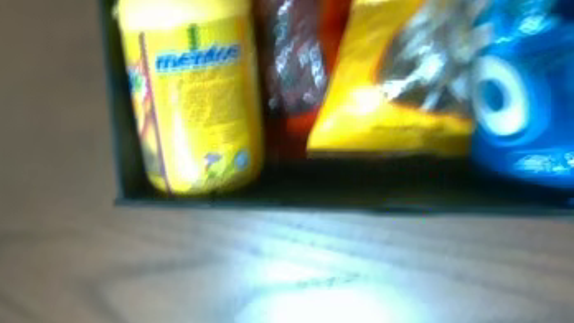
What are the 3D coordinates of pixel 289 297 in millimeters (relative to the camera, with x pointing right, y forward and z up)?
(1, 306, -78)

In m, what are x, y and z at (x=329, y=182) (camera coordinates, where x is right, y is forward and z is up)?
(0.018, 0.240, -0.009)

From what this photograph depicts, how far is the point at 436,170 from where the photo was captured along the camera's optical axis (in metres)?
0.237

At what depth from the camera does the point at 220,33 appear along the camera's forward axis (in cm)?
21.5

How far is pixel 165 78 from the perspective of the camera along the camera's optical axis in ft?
0.704

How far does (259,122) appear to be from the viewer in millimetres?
238

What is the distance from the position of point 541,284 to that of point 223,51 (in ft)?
0.617

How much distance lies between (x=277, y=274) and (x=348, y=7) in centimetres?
15.0

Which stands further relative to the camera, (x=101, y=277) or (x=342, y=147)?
(x=101, y=277)

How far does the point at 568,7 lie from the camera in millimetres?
184

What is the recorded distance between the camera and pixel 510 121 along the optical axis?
196mm

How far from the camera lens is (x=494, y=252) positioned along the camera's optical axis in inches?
10.73

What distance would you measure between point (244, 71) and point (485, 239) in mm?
145

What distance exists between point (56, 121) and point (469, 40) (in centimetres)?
24.6

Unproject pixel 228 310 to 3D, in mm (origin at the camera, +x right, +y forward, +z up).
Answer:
(-36, 318, -91)

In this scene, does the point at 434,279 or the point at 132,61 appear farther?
the point at 434,279

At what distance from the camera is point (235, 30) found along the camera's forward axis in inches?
8.62

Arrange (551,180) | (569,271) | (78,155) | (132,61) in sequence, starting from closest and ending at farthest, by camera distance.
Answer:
1. (551,180)
2. (132,61)
3. (569,271)
4. (78,155)

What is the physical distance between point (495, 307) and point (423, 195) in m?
0.101

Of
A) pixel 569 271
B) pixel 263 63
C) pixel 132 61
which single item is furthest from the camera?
pixel 569 271

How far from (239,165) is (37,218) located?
0.194 metres

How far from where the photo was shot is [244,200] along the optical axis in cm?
22.2

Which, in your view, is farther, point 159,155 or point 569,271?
point 569,271
